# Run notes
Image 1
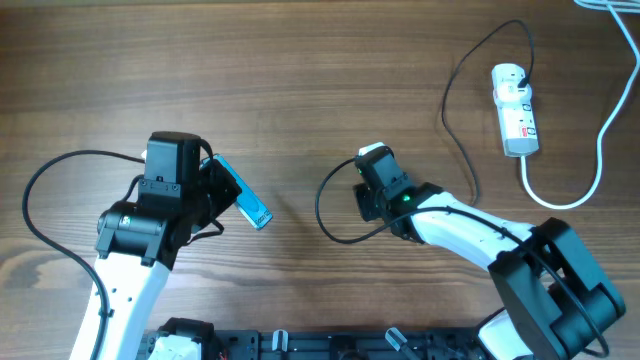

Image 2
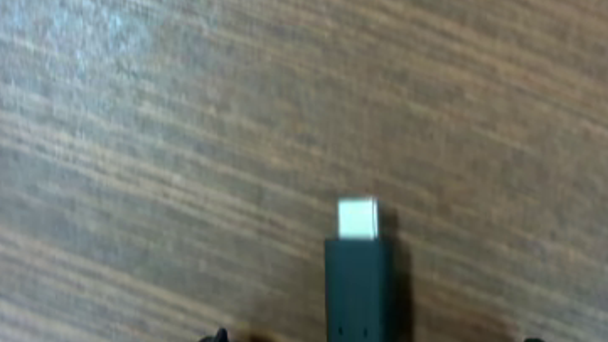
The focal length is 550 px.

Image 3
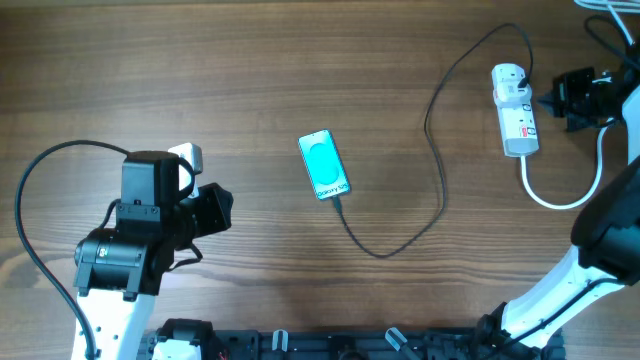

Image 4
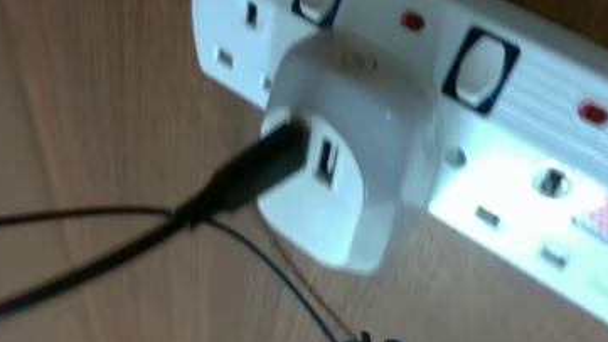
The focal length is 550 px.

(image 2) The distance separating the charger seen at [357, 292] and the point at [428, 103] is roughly 1.4 inches.
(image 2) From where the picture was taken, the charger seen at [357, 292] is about 3.7 inches away.
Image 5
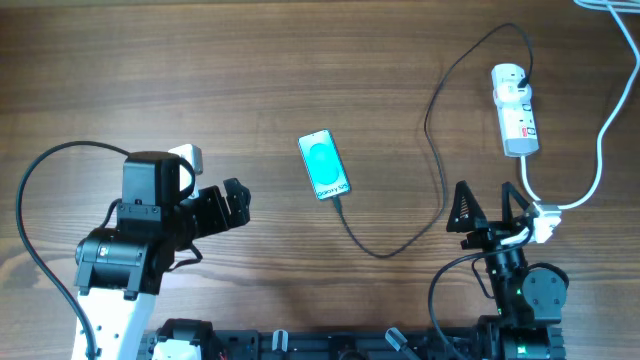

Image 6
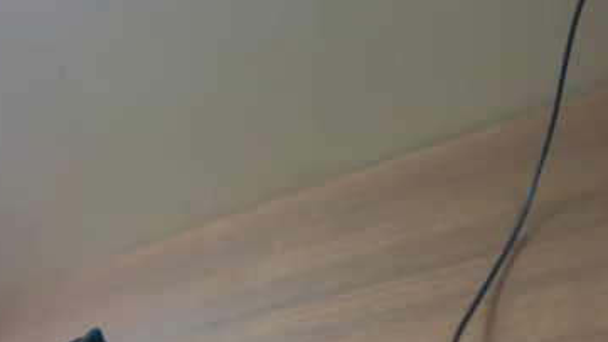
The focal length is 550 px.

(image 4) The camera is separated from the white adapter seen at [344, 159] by 5.5 inches.
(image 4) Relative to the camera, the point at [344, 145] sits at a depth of 5.4 inches.
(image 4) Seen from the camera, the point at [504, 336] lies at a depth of 8.6 inches.
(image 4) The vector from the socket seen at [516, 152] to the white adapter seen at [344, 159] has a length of 1.9 inches.
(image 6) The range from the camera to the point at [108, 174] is 29.8 inches.
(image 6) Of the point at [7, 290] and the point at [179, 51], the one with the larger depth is the point at [7, 290].
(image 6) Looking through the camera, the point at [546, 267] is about 14.2 inches away.
